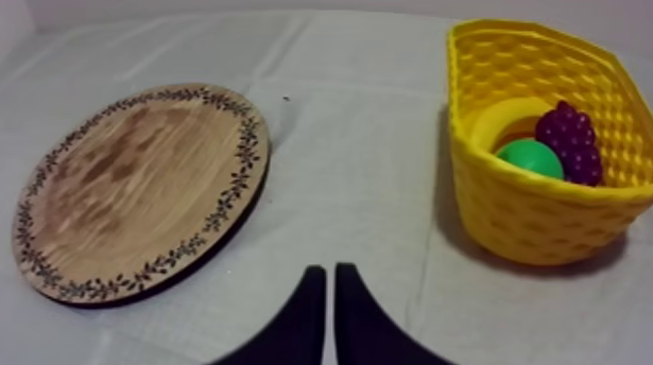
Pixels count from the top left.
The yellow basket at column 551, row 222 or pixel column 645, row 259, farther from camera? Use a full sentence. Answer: When the yellow basket at column 551, row 222 and pixel column 645, row 259 are compared by camera distance, the farther is pixel column 645, row 259.
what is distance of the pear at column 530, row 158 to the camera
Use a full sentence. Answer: The distance from the camera to the pear at column 530, row 158 is 289 millimeters.
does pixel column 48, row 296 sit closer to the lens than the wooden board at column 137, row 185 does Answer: Yes
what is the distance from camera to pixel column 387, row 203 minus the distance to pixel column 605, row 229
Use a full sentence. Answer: Relative to the camera, pixel column 387, row 203 is deeper than pixel column 605, row 229 by 111 millimeters.
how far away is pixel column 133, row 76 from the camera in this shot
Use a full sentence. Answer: In camera coordinates, pixel column 133, row 76 has a depth of 536 millimeters.
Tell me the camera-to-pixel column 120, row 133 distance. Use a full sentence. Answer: Along the camera's viewing axis, pixel column 120, row 133 is 442 millimeters out.
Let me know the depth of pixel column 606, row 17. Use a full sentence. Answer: The depth of pixel column 606, row 17 is 475 millimeters.
